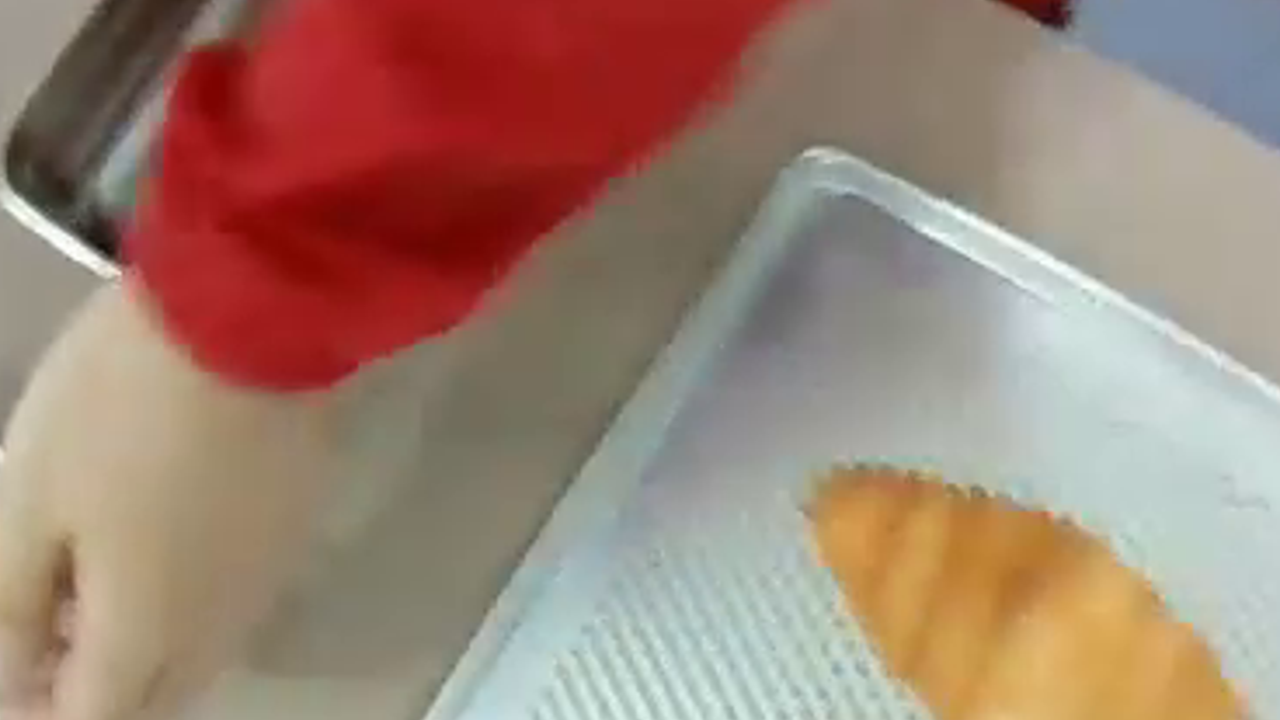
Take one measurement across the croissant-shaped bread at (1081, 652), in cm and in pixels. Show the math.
Real size ~ 13.6 cm
Opposite edges: (815, 558), (1248, 712)
Apparent size = sqrt((1248 - 815)**2 + (712 - 558)**2) = 460 px
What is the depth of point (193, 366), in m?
0.263
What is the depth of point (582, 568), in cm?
40.1
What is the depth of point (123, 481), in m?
0.271
